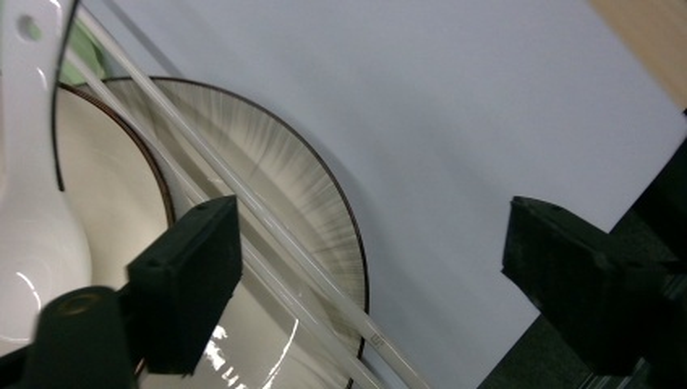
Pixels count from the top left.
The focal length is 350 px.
Q1. Give the depth of the plate @ (x=324, y=219) relative to the camera. (Unit: cm) Format: JSON
A1. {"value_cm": 15.9}

Q2. At what distance from the camera does the spot at pixel (x=448, y=242) appear? (Unit: cm) Format: JSON
A2. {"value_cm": 18.6}

Q3. Range to the spot at pixel (x=156, y=34)? (Unit: cm) Format: JSON
A3. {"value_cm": 18.5}

Q4. I want the one farther from the camera, the spot at pixel (x=141, y=310) or the spot at pixel (x=248, y=166). Format: JSON
A4. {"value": "spot at pixel (x=248, y=166)"}

